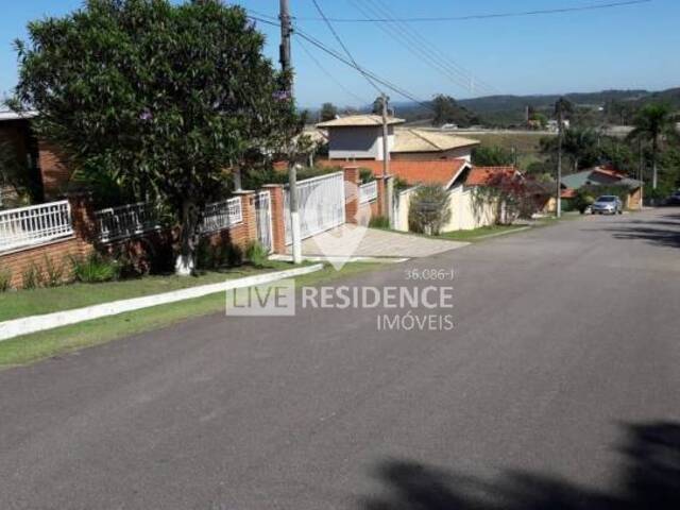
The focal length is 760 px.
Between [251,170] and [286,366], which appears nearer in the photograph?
[286,366]

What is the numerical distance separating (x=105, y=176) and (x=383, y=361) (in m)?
7.96

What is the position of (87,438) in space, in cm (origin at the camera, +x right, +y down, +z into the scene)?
(-183, 133, 549)

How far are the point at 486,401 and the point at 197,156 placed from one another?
686 cm

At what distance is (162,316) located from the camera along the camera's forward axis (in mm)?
10219

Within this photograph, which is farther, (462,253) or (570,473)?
(462,253)

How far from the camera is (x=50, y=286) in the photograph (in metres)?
11.8

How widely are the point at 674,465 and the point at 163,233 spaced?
444 inches

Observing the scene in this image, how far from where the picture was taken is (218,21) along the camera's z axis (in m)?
11.8

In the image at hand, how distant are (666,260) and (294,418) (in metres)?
15.6

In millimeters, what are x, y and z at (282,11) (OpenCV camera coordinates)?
(-1258, -5296, 16422)

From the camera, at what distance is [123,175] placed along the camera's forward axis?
11602 millimetres

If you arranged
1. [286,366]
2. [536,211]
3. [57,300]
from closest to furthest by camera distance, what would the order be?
[286,366]
[57,300]
[536,211]

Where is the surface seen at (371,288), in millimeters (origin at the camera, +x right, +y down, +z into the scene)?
(553, 591, 13344)

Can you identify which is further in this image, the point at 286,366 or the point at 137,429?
the point at 286,366

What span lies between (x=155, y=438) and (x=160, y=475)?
2.26 feet

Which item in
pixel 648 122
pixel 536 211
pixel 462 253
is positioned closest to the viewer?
pixel 462 253

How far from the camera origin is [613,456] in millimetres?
5160

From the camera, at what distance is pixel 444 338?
8.89 meters

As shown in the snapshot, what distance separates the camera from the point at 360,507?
4.40m

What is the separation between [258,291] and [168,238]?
3044mm

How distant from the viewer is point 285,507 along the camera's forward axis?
4.41 m

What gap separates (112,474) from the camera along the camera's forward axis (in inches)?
191
